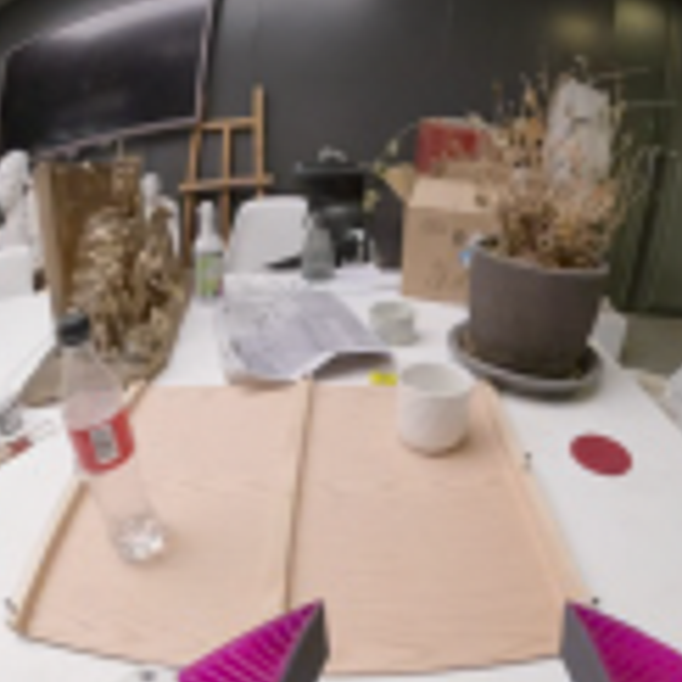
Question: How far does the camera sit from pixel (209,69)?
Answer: The camera sees pixel (209,69) at a depth of 232 cm.

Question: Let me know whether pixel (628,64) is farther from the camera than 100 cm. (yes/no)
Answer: yes

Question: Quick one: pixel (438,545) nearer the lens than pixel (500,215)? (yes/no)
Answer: yes

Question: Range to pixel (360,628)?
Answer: The distance from the camera to pixel (360,628) is 36 cm.

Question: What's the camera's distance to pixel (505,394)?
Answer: In this image, the depth of pixel (505,394) is roughly 72 cm.

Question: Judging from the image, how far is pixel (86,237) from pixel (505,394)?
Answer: Taking depth into account, pixel (86,237) and pixel (505,394) are 83 cm apart.

